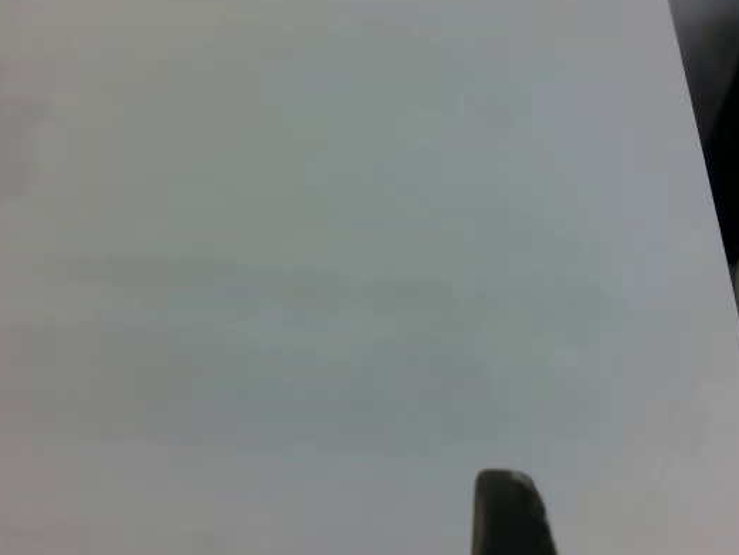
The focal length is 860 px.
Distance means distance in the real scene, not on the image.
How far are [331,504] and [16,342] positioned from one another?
20.6 centimetres

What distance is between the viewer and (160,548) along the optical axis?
1.460 feet

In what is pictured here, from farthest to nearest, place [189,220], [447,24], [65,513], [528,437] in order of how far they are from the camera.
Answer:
1. [447,24]
2. [189,220]
3. [528,437]
4. [65,513]

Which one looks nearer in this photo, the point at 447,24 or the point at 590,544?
the point at 590,544

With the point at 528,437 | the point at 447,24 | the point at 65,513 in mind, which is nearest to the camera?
the point at 65,513

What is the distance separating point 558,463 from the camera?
0.490 m

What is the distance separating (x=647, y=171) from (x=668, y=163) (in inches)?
0.69

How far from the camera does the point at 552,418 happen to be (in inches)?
19.89

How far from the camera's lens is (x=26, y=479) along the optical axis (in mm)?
458

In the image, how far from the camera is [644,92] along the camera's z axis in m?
0.650

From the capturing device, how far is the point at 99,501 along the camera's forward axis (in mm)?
455

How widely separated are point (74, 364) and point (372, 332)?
17.5cm

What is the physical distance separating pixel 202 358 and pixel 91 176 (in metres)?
0.154

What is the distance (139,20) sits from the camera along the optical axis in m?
0.644

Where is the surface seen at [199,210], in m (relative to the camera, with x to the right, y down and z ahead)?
(-0.111, -0.044, 0.560)

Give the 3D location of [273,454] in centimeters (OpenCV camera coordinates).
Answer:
(-5.4, 9.9, 47.7)

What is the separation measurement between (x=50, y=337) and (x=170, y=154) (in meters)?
0.152

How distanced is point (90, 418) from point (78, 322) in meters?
0.062

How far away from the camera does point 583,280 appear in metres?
0.558

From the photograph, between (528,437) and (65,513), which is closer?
(65,513)

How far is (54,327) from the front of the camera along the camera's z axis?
506 mm

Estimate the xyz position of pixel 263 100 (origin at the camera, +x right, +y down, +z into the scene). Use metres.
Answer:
(-0.076, -0.126, 0.614)

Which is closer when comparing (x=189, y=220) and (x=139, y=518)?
(x=139, y=518)
